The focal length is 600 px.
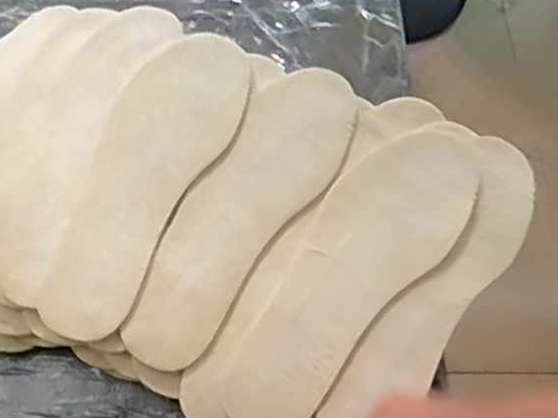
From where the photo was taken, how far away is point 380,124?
0.505m

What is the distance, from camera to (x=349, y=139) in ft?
1.589

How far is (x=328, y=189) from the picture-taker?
18.41 inches

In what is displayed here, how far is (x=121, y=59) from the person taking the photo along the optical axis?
1.577 feet

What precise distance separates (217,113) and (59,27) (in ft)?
0.550

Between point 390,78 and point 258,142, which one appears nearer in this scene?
point 258,142

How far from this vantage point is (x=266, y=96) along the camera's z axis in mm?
486

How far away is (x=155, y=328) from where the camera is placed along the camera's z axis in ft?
1.311

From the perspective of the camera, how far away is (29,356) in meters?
0.427

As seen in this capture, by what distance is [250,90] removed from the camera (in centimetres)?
48.7

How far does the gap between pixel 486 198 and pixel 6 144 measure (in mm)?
373

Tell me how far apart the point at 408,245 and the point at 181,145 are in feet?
0.603

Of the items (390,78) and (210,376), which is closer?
(210,376)

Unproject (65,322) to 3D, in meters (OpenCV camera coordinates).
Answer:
(-0.144, 0.076, 0.386)

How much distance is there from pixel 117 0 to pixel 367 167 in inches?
12.35

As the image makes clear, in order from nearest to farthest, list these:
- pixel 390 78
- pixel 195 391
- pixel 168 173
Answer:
pixel 195 391 → pixel 168 173 → pixel 390 78

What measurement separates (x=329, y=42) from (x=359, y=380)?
1.038ft

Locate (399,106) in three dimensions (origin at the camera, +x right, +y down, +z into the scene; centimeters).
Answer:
(9.7, -8.2, 51.9)

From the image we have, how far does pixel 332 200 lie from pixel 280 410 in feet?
0.528

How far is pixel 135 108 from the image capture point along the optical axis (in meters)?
0.452

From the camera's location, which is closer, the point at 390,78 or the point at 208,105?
the point at 208,105

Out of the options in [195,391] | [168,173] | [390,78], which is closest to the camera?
[195,391]

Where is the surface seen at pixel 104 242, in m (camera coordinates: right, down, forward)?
(-0.123, 0.023, 0.411)
